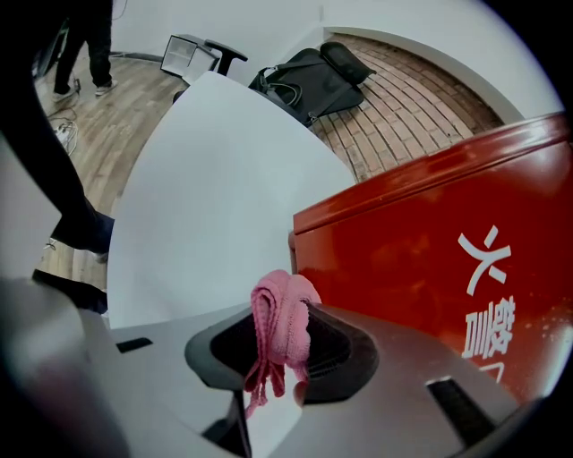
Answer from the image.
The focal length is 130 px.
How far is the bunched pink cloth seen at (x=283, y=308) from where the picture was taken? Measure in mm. Its depth is about 85 millimeters.
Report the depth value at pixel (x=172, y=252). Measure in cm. Pixel (x=172, y=252) sits about 8.4 centimeters away.
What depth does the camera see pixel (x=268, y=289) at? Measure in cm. 8.9 centimeters, roughly.
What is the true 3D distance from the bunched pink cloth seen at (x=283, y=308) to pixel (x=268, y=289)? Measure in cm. 1.7 centimeters or so.
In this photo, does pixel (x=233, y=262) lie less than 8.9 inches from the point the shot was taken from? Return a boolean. True
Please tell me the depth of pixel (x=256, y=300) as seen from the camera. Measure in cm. The depth is 8.5 centimeters.
